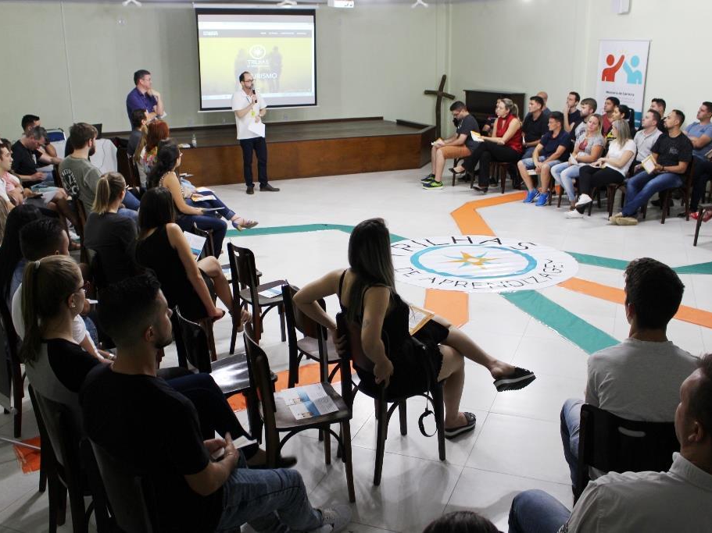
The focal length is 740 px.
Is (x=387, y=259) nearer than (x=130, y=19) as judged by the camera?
Yes

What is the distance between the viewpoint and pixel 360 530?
10.1 ft

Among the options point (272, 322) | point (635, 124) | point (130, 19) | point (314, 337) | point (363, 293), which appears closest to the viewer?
point (363, 293)

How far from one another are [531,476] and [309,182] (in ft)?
26.0

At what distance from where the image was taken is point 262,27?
12.0m

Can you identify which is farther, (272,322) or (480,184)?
(480,184)

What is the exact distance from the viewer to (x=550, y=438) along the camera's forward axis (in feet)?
12.4

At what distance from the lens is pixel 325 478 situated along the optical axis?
3.46 meters

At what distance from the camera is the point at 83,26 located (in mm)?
11348

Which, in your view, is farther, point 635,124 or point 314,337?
point 635,124

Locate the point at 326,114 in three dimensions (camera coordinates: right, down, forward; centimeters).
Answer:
(-53, -274, 1328)

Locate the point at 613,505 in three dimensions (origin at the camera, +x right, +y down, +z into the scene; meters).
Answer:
(0.62, 0.57, 1.78)

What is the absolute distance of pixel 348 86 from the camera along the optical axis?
1332 cm

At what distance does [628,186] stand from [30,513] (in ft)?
23.2

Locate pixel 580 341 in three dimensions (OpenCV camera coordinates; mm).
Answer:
(1532, 513, 5066)

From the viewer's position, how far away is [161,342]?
2.41 metres

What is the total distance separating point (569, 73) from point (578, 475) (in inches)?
375

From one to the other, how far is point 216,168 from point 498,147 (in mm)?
4050

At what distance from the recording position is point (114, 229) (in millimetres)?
4525

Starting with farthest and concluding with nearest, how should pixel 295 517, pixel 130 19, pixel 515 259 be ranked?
pixel 130 19
pixel 515 259
pixel 295 517

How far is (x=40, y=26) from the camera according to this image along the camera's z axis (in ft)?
36.4

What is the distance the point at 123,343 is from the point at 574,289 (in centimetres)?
460

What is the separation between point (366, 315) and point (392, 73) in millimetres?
11061
